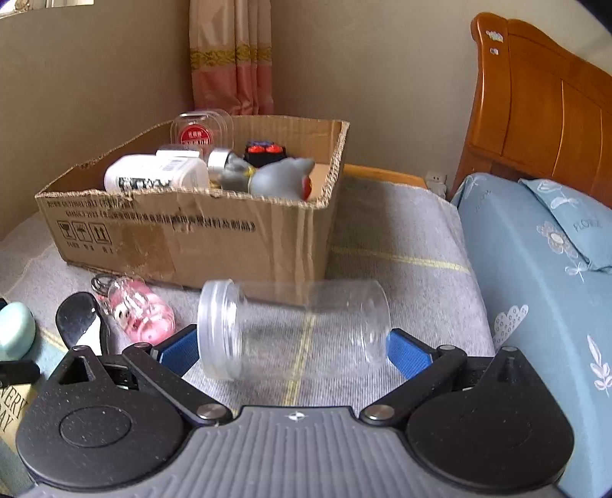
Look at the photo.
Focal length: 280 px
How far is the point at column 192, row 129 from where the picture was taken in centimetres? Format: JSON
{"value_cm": 30.3}
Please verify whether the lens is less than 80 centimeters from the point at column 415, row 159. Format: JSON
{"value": false}
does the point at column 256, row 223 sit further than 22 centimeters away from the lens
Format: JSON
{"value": false}
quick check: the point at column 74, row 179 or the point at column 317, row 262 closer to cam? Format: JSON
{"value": "point at column 317, row 262"}
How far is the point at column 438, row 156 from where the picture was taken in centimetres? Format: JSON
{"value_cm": 95.4}
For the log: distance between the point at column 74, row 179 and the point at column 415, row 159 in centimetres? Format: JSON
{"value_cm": 108.2}
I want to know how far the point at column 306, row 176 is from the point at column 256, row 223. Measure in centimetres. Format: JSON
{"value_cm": 9.3}
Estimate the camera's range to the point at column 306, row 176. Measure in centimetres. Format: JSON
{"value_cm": 22.0}
